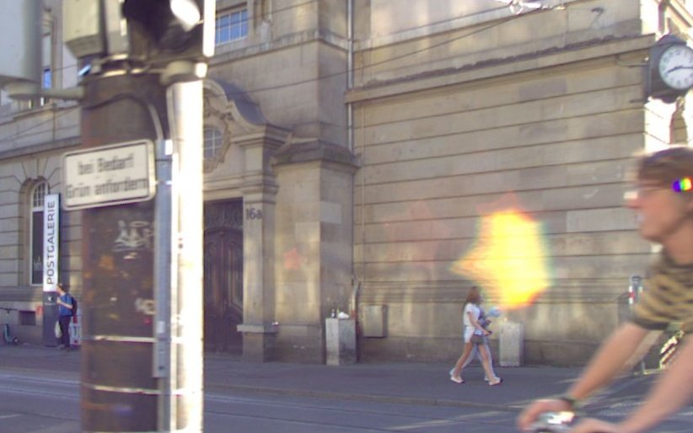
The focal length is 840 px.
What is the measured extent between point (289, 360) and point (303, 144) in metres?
4.97

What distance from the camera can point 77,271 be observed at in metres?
25.0

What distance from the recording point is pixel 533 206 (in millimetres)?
18973

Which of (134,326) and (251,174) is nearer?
(251,174)

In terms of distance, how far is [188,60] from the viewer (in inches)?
123

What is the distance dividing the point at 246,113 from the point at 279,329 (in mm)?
5124

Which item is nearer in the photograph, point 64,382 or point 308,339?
point 64,382

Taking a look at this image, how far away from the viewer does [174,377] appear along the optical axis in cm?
1668

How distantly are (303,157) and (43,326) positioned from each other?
1087cm

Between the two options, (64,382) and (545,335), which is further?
(545,335)

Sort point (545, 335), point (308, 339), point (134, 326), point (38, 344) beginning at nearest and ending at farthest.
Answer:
point (545, 335)
point (308, 339)
point (134, 326)
point (38, 344)

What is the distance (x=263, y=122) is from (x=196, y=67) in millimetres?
17883

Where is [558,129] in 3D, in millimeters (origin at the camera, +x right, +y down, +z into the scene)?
(4177, -1688, 18832)

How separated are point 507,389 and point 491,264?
5.37 metres

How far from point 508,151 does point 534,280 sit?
276 centimetres

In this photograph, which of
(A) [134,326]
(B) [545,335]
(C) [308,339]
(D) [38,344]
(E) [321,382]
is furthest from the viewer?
(D) [38,344]

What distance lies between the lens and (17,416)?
10975mm

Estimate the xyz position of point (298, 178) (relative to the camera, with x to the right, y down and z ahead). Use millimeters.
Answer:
(-1132, -879, 20179)

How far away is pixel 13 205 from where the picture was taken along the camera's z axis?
26.9m

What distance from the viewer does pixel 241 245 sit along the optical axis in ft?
70.6

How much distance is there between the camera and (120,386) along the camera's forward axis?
15.4m

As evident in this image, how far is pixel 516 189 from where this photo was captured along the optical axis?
19175 millimetres

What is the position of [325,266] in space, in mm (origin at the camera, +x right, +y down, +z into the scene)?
(-513, 1124, 19822)
